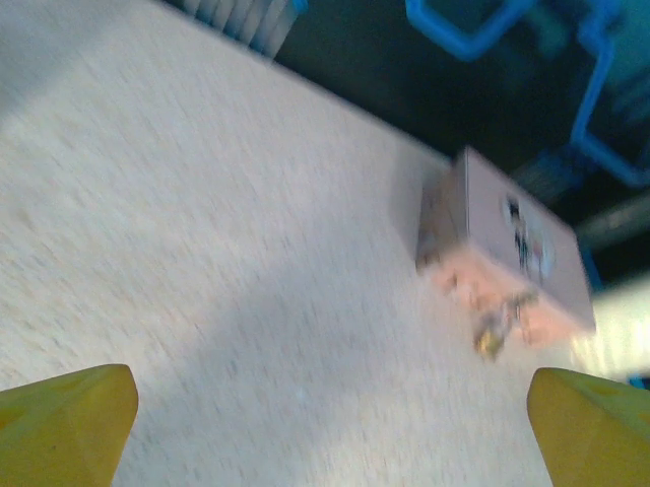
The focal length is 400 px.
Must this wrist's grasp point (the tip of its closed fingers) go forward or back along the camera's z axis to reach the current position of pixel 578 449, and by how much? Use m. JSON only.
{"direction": "back", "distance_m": 0.017}

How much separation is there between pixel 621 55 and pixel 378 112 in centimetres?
34.2

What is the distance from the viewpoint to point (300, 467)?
1.026 ft

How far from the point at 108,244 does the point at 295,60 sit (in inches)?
14.76

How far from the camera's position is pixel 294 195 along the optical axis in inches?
17.56

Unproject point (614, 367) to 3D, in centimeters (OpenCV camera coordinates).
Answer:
(43.7, 18.8, 58.9)

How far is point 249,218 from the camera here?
0.40m

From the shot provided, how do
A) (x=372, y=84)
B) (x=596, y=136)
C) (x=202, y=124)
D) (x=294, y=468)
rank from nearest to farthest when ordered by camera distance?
(x=294, y=468) → (x=202, y=124) → (x=372, y=84) → (x=596, y=136)

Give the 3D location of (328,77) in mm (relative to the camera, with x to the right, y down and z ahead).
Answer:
(5, -241, 574)

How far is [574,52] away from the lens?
542mm

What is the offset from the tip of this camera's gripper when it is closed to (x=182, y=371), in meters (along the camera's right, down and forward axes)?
(-0.109, 0.063, 0.205)

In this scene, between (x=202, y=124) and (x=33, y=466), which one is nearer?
(x=33, y=466)

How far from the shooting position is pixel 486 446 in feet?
1.41

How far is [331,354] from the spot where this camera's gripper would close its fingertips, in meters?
0.29

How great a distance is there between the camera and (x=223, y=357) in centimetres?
32.0

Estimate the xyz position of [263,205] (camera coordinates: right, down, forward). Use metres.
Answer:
(-0.064, -0.039, 0.415)

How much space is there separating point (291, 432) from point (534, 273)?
354 mm

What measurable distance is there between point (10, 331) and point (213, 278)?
0.14 metres

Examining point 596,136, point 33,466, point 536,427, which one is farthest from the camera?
point 596,136

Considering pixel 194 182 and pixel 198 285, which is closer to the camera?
pixel 198 285

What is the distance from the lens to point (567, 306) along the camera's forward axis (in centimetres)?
49.5

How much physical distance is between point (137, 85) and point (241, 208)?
6.45 inches

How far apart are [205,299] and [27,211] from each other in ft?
0.48

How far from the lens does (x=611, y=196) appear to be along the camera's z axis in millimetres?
782

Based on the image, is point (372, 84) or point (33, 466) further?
point (372, 84)

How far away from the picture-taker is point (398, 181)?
57.3cm

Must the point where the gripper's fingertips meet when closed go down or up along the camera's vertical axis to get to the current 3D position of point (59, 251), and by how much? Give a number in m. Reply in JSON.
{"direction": "up", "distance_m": 0.028}
